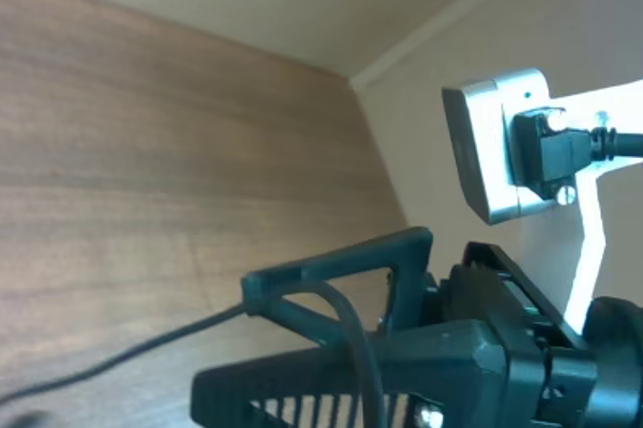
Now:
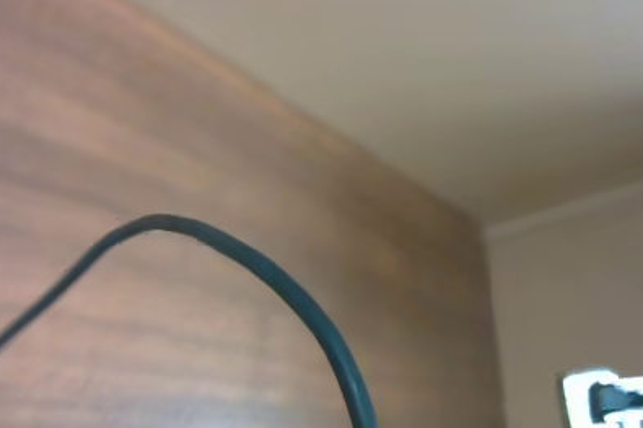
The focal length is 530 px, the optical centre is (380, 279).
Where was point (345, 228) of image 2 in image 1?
[173, 117]
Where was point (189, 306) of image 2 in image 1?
out of view
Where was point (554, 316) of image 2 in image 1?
[445, 150]
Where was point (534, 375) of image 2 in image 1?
[442, 217]
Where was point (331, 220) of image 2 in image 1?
[151, 112]
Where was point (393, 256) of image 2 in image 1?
[246, 135]
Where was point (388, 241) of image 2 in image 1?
[234, 120]
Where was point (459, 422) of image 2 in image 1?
[376, 287]
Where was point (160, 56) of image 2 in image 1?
out of view
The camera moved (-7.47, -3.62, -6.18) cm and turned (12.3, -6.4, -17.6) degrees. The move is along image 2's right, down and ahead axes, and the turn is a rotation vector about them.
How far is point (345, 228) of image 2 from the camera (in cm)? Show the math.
Match in image 1: (173, 117)
Lens distortion: small
Corrected for the turn = (173, 117) rotated by (-12.3, 6.4, 17.6) degrees = (283, 196)
Parallax in x = 283 − 345 = -62 px
Pixels from centre = 283 − 380 = -97 px
Depth = (focal length × move right − pixels from centre × move ahead) / parallax = (530 × (-7.47) − (-97) × (-6.18)) / (-62) = (-3959.1 − 599.46) / (-62) = -4558.56 / (-62) = 73.5 cm
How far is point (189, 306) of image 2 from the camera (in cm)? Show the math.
Match in image 1: out of view, so can't triangulate
Estimated depth ≈ 50.5 cm
